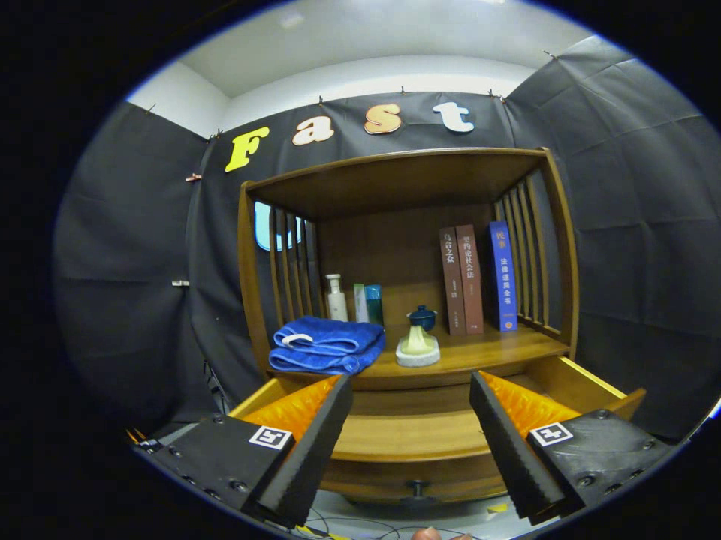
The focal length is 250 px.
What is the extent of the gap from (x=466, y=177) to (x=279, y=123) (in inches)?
52.99

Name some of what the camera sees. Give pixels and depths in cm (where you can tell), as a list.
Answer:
- teal box (369, 303): 59.0 cm
- white bottle (336, 298): 60.3 cm
- cabinet (405, 225): 67.5 cm
- countertop (481, 348): 37.7 cm
- small dark round knob (417, 488)
- small dark blue lidded pot (423, 316): 55.6 cm

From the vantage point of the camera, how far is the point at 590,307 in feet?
2.047

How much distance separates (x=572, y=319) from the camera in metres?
0.265

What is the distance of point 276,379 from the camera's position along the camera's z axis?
0.383m

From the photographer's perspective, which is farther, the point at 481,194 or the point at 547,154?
the point at 481,194

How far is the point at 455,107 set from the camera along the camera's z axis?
103.5 cm

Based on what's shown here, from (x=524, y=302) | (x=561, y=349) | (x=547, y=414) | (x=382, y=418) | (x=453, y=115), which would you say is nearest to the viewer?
(x=547, y=414)

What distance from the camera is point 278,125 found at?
3.914 feet

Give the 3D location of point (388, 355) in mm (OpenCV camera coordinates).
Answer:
(47, 182, 429)

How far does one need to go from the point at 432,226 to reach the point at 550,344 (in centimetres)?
47.0

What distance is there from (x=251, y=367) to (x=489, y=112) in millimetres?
2117

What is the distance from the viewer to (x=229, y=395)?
112.5 centimetres

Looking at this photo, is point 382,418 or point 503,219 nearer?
point 382,418

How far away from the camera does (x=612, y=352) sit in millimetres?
483

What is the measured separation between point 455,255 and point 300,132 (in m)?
1.232

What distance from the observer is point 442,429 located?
0.939 ft

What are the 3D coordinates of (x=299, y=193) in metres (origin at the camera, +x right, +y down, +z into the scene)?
(-0.127, -0.174, 0.461)
